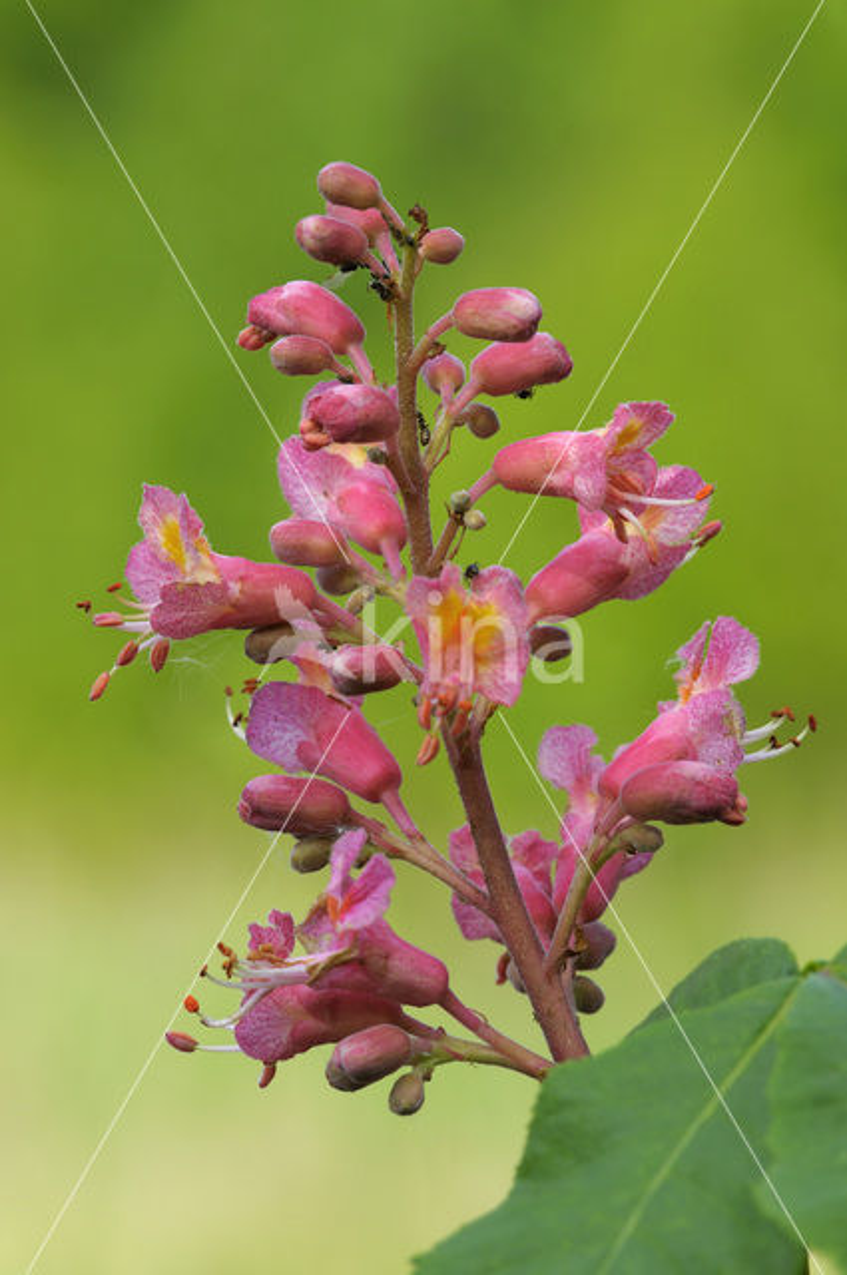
Is the pink flower at pixel (200, 584)'s width under 2 in?
yes
Can you tell how far the flower stem at pixel (409, 421) is from the camera? Report lengths in inches. Just the number.
13.5
Please work out how wide the pink flower cluster at pixel (431, 666) is. Report lengths in inches. Just the number.
3.9
Range to the reddish brown stem at pixel (513, 903)? Report lengths in inches. Just the number.
13.5
